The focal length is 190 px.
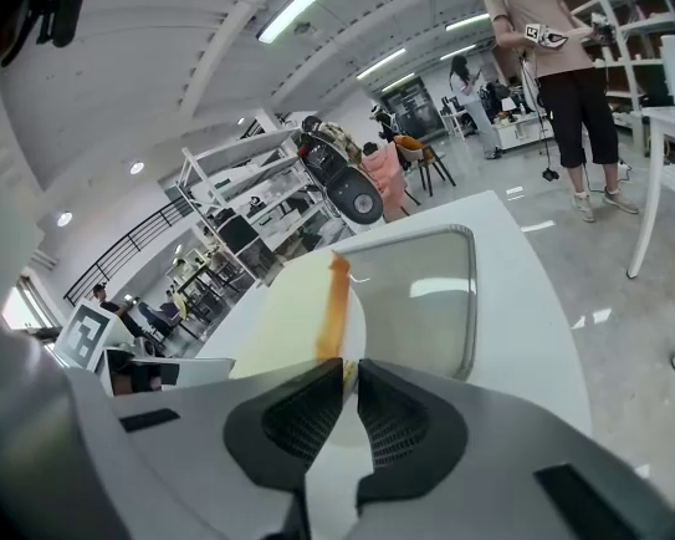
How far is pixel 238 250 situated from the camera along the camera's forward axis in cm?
48.9

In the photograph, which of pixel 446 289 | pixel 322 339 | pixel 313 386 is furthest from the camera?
pixel 446 289

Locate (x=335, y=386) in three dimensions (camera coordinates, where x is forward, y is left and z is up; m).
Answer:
(0.093, 0.002, -0.063)

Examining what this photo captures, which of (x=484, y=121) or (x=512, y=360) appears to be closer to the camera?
(x=512, y=360)

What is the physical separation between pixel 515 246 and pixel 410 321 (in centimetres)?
15.5

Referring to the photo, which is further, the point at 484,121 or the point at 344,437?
the point at 484,121

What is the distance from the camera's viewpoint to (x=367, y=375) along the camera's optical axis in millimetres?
87

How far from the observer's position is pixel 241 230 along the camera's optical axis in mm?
480

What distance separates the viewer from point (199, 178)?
6.049 feet

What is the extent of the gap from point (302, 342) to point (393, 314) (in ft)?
0.413

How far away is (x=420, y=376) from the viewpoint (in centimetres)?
8.0

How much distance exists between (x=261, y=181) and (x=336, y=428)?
294.2cm

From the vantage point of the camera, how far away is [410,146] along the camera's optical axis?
6.272ft

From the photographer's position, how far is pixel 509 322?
0.121 metres

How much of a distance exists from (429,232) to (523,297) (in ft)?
0.592

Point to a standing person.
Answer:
[557, 55]

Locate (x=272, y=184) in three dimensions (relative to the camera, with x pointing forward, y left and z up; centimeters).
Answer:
(236.6, 89.1, 114.9)

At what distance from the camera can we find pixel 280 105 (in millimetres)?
3069
